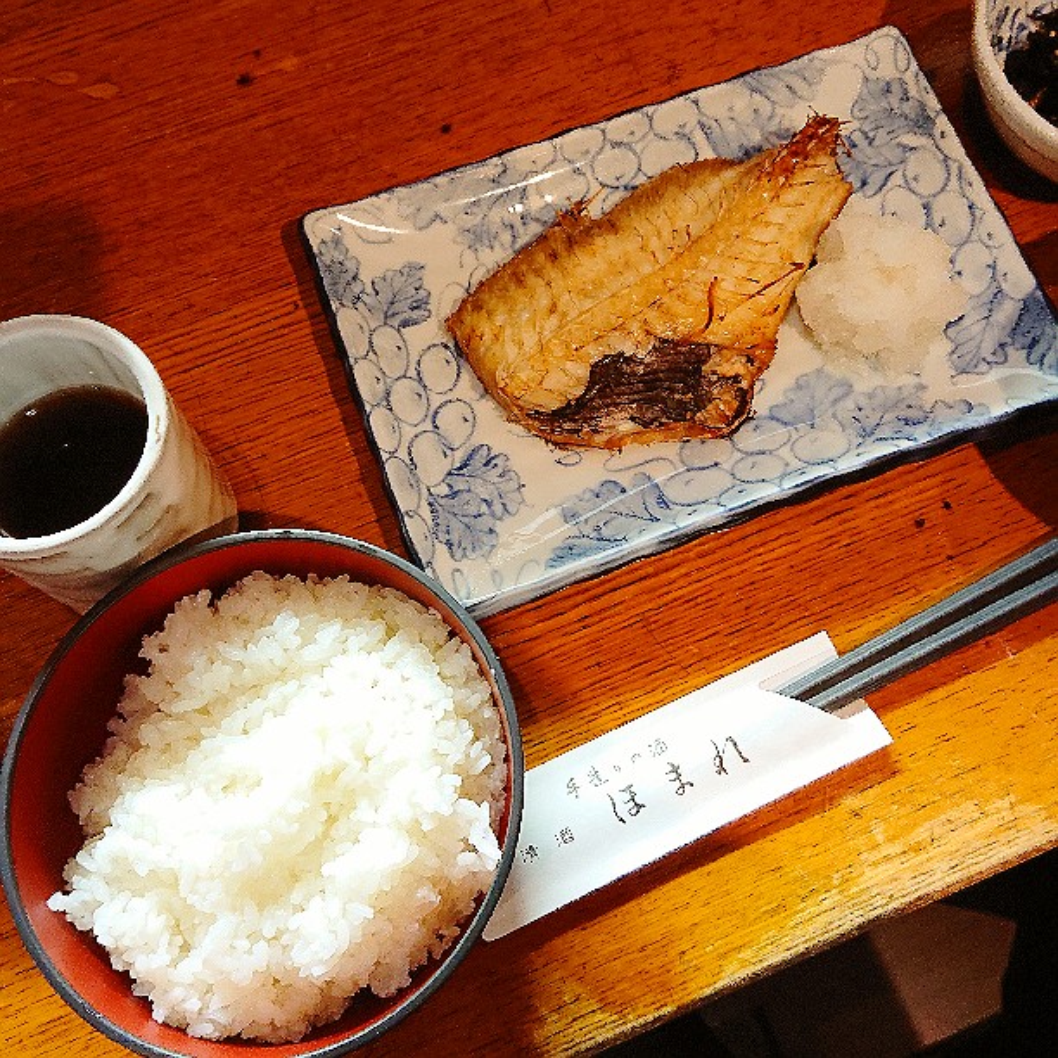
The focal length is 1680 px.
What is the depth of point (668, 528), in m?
0.518
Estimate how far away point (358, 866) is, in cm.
43.2
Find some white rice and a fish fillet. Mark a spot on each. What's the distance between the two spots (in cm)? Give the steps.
White rice: pixel (287, 804), depth ≈ 43.6 cm
Fish fillet: pixel (656, 298), depth ≈ 54.8 cm
Offset across the image ≈ 18.0 cm
Depth offset = 54.8 - 43.6 = 11.2 cm
Total distance = √(offset across the image² + depth offset²) = √(18.0² + 11.2²) = 21.2 cm
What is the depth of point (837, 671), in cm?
49.6
